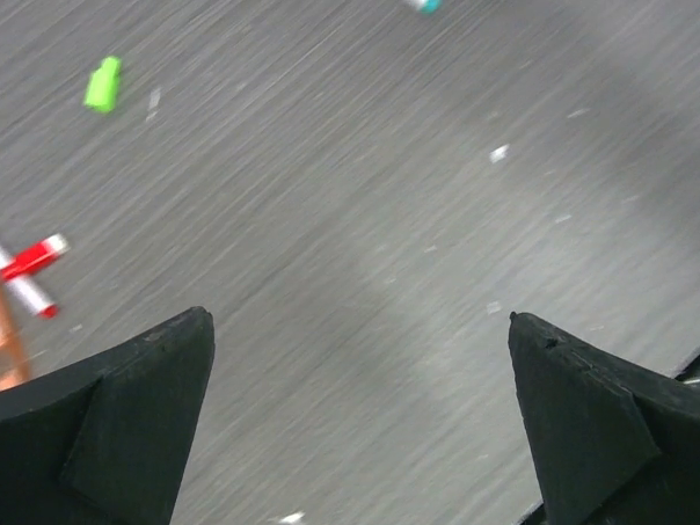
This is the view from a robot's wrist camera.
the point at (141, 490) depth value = 104mm
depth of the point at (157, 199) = 341mm
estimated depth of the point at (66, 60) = 350mm
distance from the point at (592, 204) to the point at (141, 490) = 326mm
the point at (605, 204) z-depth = 337mm
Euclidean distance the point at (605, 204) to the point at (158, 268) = 307mm
